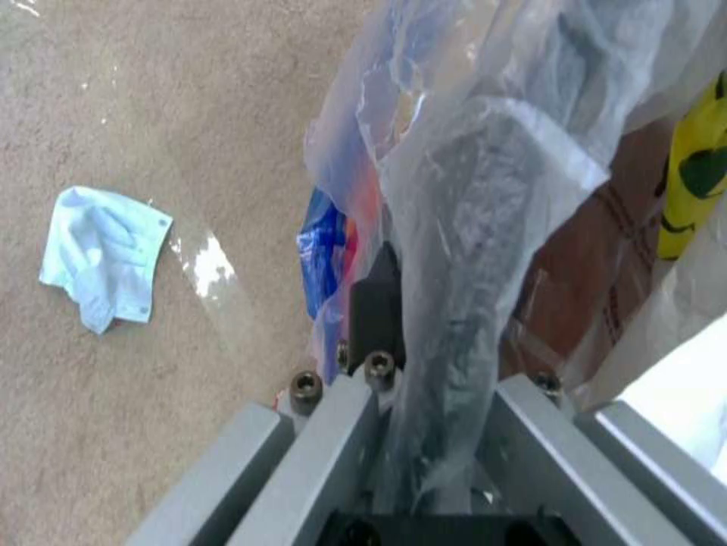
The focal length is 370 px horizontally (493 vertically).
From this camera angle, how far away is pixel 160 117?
39.1cm

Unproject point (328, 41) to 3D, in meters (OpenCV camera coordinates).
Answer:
(-0.041, -0.203, 0.434)

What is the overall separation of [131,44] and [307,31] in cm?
18.8

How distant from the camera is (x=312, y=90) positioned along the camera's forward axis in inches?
16.63

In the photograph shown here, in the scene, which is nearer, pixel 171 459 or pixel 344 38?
pixel 171 459

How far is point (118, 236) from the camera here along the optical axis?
14.36 inches

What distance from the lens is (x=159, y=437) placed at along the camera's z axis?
372 millimetres

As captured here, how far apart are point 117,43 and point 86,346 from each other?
239 millimetres

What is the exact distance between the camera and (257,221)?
40.1 cm

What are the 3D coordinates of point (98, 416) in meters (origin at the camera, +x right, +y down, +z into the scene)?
(-0.263, 0.109, 0.364)

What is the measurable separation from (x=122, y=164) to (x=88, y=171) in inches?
1.26

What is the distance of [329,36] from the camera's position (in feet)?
1.428

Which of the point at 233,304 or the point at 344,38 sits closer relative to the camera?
the point at 233,304

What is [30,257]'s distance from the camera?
0.362m

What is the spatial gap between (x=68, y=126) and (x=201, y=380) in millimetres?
238

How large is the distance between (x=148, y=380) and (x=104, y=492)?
90 mm

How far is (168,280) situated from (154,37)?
19.9 cm

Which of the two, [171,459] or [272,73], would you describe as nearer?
[171,459]

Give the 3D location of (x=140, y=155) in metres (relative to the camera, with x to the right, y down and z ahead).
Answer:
(-0.233, -0.091, 0.384)

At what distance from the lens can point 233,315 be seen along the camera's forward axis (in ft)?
1.284

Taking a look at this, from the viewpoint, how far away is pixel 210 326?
0.387 m
